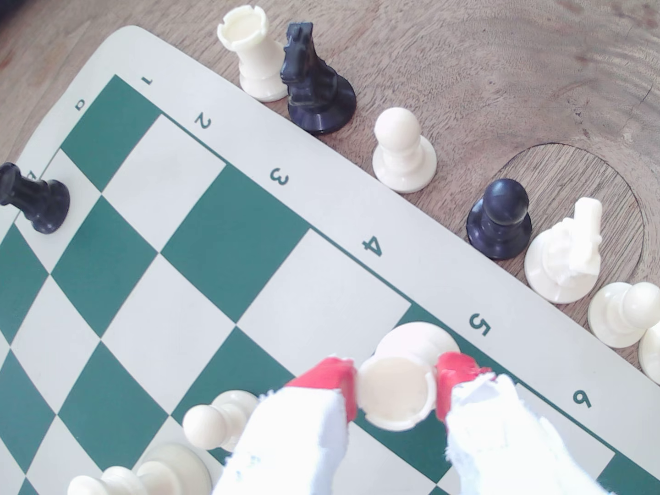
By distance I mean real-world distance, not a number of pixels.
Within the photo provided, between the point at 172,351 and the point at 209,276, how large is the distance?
0.03 m

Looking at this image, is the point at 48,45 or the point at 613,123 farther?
the point at 48,45

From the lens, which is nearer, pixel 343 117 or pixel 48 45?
pixel 343 117

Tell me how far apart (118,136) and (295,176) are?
0.248 feet

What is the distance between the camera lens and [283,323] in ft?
0.53

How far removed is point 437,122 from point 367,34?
0.04 m

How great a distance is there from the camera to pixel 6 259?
0.20 m

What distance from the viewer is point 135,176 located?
0.615 ft

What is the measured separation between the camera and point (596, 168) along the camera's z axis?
15.5cm

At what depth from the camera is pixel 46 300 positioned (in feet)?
0.61

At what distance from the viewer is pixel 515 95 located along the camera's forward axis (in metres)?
0.17

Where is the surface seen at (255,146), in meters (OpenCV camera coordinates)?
(-0.024, -0.033, 0.178)

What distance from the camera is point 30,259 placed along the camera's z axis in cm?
19.2

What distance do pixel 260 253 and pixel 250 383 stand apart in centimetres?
3.9

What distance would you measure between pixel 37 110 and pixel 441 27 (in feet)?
0.58

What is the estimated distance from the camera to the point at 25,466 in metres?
0.17

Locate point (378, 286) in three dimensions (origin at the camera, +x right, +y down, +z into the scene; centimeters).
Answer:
(1.4, 1.1, 15.9)

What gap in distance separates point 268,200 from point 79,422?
10.3 centimetres

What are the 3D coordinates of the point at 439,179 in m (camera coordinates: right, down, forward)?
(0.032, -0.020, 0.164)

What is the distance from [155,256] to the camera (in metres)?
0.18

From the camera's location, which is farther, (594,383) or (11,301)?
(11,301)
